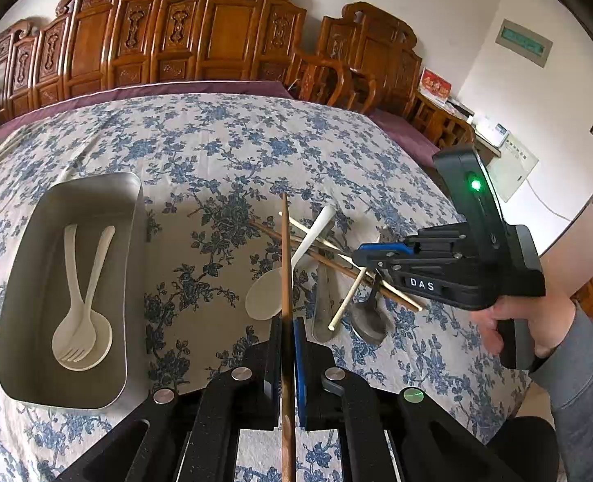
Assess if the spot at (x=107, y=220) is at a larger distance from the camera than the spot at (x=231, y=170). no
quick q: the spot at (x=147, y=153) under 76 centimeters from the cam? yes
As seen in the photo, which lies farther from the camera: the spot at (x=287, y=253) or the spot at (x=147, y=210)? the spot at (x=147, y=210)
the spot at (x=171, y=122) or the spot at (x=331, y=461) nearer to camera the spot at (x=331, y=461)
